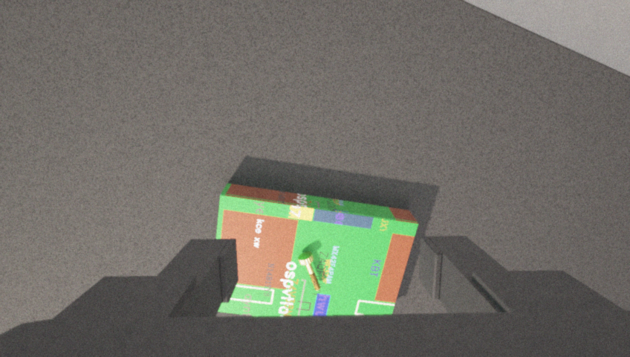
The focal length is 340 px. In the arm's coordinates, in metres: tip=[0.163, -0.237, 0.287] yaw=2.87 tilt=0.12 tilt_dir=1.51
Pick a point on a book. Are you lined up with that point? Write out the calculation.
Book: at (336, 243)
Spot straight below the gripper: (311, 136)
Gap right in the image ≈ 0.023 m
Gap up in the image ≈ -0.101 m
Image right, in the arm's axes = (cos(yaw), sin(yaw)) = (cos(2.87), sin(2.87)) = (-0.963, 0.268)
Image up, in the arm's axes = (-sin(yaw), cos(yaw)) = (-0.268, -0.963)
Move = gap right × image right + gap up × image up = 0.023 × (-0.963, 0.268) + (-0.101) × (-0.268, -0.963) = (0.005, 0.103) m
Target = tip + move = (0.163, -0.237) + (0.005, 0.103) = (0.168, -0.134) m
Length of the move = √(0.005² + 0.103²) = 0.103 m
Lined up (within 0.02 m)? 0.103 ≥ 0.02, so no
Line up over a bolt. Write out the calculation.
Bolt: at (307, 261)
Spot straight below the gripper: (311, 136)
Gap right in the image ≈ -0.006 m
Gap up in the image ≈ -0.111 m
Image right, in the arm's axes = (cos(yaw), sin(yaw)) = (cos(2.87), sin(2.87)) = (-0.963, 0.268)
Image up, in the arm's axes = (-sin(yaw), cos(yaw)) = (-0.268, -0.963)
Move = gap right × image right + gap up × image up = -0.006 × (-0.963, 0.268) + (-0.111) × (-0.268, -0.963) = (0.036, 0.105) m
Target = tip + move = (0.163, -0.237) + (0.036, 0.105) = (0.199, -0.132) m
Length of the move = √(0.036² + 0.105²) = 0.111 m
Already lined up (within 0.02 m)? 0.111 ≥ 0.02, so no
